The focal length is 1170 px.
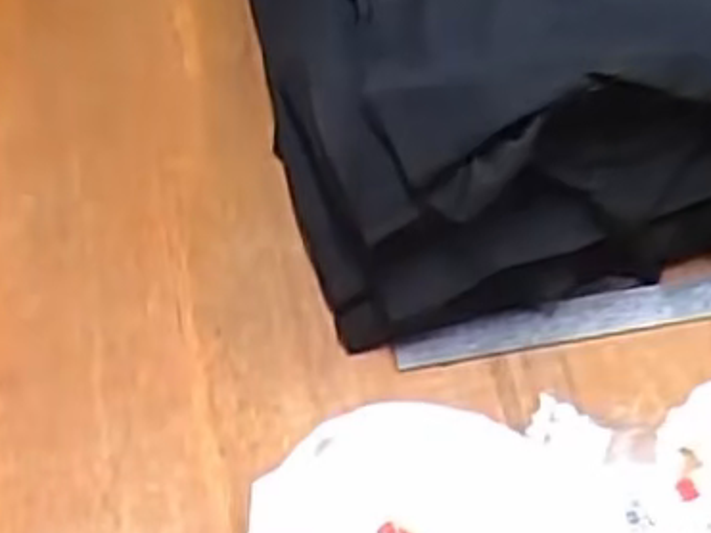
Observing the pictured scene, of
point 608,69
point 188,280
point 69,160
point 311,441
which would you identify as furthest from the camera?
point 69,160

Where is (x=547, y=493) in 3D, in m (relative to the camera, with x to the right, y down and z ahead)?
(0.109, 0.129, 0.659)

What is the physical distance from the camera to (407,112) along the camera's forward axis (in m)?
0.64

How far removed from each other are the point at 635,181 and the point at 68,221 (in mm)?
387

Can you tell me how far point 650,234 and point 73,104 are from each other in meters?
0.44

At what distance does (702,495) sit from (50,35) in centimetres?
59.6

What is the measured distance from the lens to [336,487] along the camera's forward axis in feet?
2.18

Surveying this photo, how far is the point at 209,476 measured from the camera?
0.69 metres

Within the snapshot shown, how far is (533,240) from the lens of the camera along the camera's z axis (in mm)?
676

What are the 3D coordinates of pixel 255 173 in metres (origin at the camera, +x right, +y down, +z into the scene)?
(-0.071, -0.066, 0.834)

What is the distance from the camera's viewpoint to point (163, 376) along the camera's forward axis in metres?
0.73

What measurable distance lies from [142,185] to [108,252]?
0.06 m

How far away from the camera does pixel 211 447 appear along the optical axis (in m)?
0.71

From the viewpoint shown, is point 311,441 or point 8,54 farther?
point 8,54

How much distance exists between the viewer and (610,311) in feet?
2.43

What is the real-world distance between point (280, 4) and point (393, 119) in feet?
0.70

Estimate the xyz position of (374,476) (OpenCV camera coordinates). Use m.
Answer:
(0.011, 0.119, 0.661)

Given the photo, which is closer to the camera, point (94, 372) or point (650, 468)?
point (650, 468)

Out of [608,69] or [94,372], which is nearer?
[608,69]

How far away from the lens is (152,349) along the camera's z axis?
74.7cm

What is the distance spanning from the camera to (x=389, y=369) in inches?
28.55

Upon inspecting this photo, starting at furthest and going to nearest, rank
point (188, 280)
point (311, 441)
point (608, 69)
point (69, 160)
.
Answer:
point (69, 160) > point (188, 280) > point (311, 441) > point (608, 69)

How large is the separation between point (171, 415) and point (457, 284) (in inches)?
7.67
